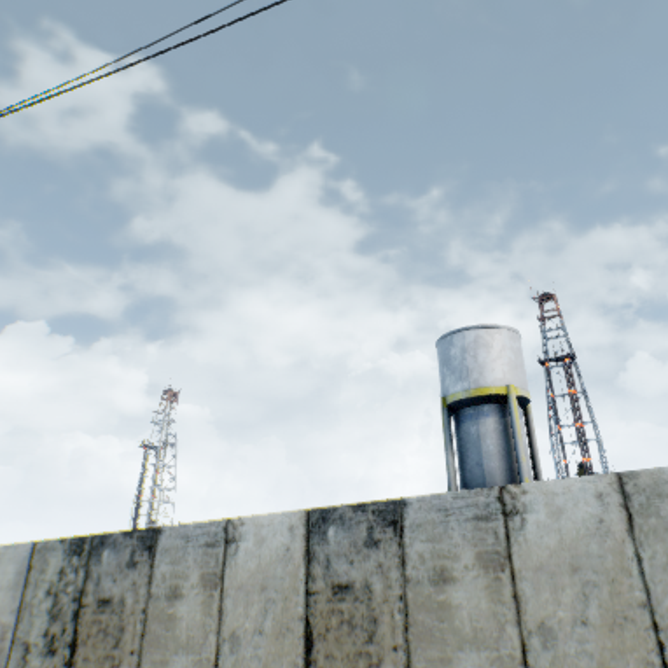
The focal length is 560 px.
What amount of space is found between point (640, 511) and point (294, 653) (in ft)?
13.4

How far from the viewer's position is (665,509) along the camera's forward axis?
5.20 metres

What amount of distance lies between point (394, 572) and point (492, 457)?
18.7 metres

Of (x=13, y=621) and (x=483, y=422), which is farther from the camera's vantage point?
(x=483, y=422)

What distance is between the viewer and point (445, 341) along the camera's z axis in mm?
26495

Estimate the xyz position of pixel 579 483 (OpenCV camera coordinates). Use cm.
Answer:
(255, 154, 567)

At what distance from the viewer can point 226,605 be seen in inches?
296

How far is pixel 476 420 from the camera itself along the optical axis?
24713 millimetres

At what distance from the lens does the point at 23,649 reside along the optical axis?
9.11m

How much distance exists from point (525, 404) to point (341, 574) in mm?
20788

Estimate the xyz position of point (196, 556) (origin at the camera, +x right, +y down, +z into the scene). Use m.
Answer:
(-1.66, 2.85, 8.00)

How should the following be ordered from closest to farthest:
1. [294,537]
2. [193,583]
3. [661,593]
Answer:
[661,593] → [294,537] → [193,583]

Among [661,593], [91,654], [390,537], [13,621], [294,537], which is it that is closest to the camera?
[661,593]

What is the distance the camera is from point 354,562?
22.2 feet

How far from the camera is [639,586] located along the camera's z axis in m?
5.16

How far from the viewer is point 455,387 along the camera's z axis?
998 inches

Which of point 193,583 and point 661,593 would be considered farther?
point 193,583

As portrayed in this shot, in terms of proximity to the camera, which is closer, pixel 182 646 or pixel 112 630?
pixel 182 646

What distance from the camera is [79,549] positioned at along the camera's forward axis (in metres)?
9.18

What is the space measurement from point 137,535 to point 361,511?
3542 mm

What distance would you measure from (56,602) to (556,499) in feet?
23.7

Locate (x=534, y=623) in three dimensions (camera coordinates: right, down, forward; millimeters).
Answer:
(1980, 2776, 5579)

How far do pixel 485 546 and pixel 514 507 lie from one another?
0.50m
